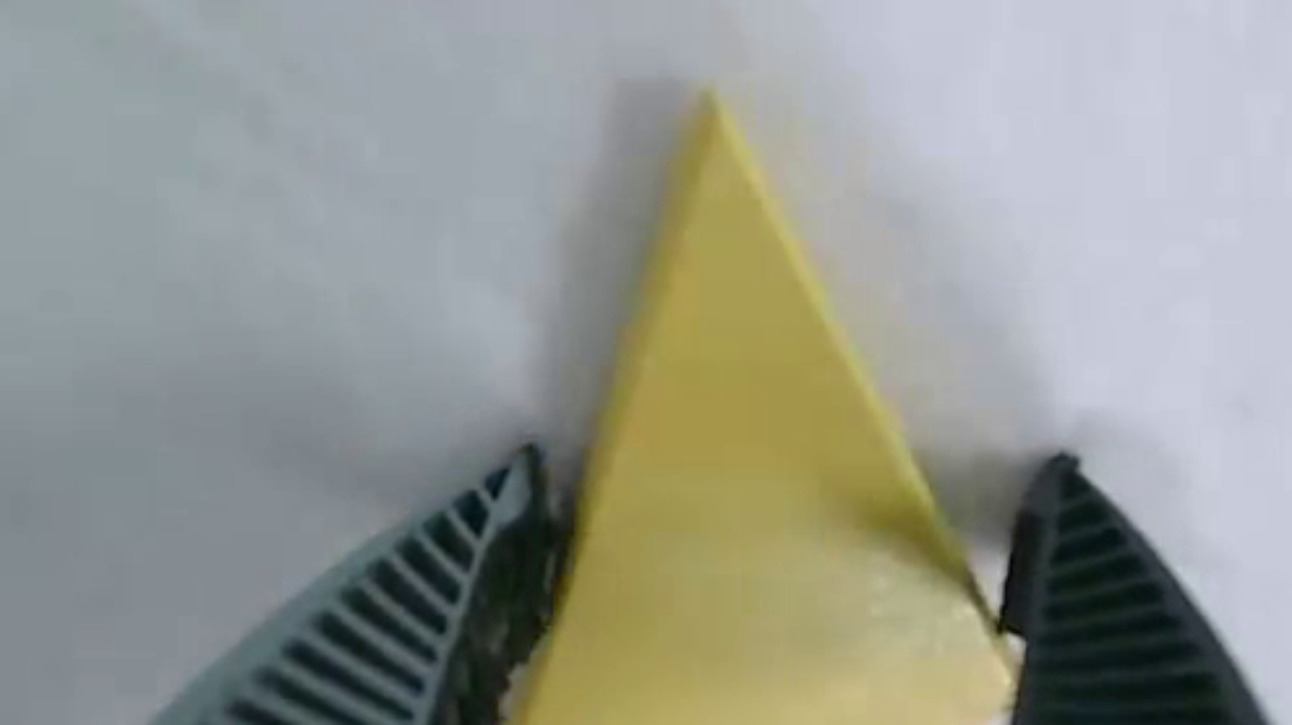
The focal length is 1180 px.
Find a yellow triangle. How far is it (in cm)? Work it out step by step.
Pixel: (768, 632)
Endpoints: (585, 498), (981, 611)
Span in the image = sqrt((981 - 585)**2 + (611 - 498)**2) = 412 px
Real span ~ 4.4 cm
Depth = focal length * real span / span in the image = 1180 * 4.4 / 412 = 12.6 cm
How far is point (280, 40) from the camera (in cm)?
10.7
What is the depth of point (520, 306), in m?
0.119
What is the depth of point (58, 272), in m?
0.117
